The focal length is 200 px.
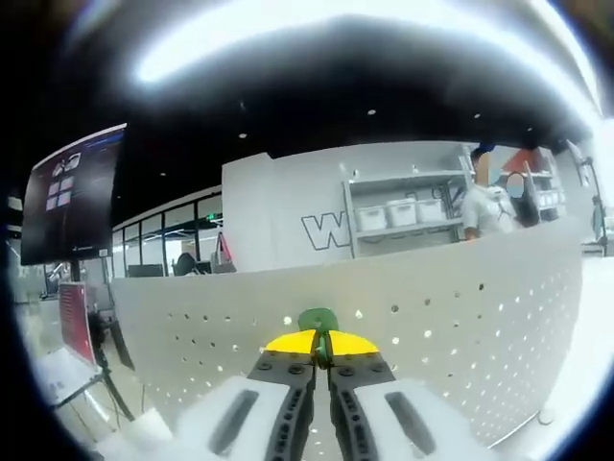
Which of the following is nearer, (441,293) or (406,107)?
(441,293)

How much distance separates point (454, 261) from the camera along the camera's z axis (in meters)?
0.123

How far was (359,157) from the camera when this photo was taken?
2.680 meters

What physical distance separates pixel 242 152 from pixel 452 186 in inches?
120.85

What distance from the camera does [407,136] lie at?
8.427 ft

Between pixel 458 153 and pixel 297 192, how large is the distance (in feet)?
7.721

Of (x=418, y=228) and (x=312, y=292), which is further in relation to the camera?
(x=418, y=228)

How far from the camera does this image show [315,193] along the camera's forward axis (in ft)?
8.912

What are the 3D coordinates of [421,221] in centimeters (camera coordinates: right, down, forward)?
(105.7, -14.9, 189.8)

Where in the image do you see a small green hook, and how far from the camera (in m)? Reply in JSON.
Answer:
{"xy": [318, 318], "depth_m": 0.139}

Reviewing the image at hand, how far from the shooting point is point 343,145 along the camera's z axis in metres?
2.772

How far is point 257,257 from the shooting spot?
2.567 m

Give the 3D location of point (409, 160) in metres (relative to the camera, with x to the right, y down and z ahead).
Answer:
(1.305, -1.082, 2.587)

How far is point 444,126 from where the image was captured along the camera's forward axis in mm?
2254

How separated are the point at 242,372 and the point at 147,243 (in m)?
5.558

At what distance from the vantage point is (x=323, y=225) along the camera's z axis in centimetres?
266.9

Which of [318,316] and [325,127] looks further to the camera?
[325,127]

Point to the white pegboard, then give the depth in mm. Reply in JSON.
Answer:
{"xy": [403, 327], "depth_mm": 124}

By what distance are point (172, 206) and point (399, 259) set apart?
483.9 cm
